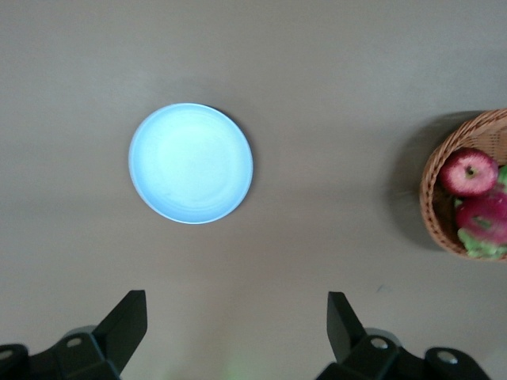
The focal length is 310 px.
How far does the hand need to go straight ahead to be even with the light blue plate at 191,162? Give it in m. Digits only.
0.363
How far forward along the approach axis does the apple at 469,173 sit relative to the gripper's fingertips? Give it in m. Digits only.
0.280
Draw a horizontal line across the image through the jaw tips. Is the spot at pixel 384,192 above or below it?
above
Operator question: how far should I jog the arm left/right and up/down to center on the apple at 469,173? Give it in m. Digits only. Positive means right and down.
[0.316, -0.066]
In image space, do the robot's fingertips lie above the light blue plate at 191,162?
no
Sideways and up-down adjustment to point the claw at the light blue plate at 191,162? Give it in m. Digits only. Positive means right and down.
[-0.100, -0.083]
